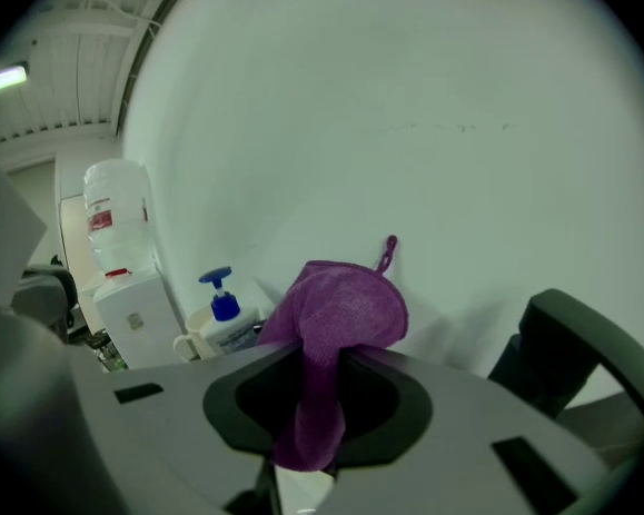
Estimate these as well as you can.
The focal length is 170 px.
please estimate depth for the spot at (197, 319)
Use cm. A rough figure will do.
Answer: Approximately 21 centimeters
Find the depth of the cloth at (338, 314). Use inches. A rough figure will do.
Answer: Approximately 4 inches
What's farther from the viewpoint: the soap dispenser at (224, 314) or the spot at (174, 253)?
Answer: The spot at (174, 253)
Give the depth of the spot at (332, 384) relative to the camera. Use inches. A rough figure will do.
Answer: Approximately 3 inches
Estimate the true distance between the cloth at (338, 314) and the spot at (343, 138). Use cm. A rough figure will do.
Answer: Approximately 12 centimeters
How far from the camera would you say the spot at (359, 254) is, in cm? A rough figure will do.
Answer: Approximately 13 centimeters
